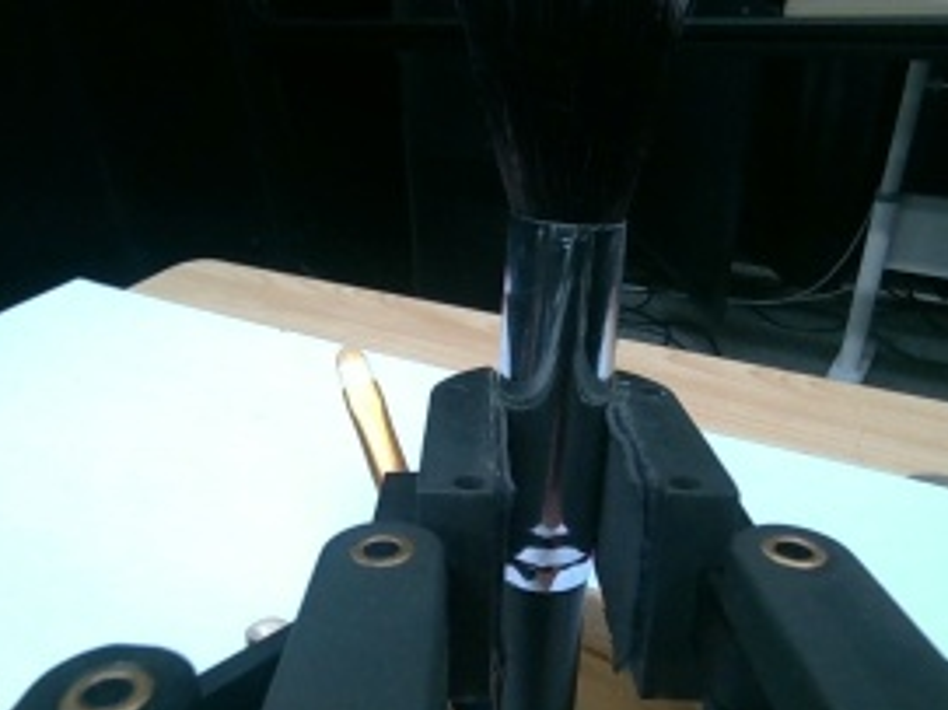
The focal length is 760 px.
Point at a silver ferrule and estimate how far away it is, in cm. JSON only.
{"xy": [564, 257], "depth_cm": 8.6}
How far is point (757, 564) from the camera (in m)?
0.07
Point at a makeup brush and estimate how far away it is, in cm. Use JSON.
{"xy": [571, 57], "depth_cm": 7.3}
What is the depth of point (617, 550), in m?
0.09
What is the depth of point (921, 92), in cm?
124.0
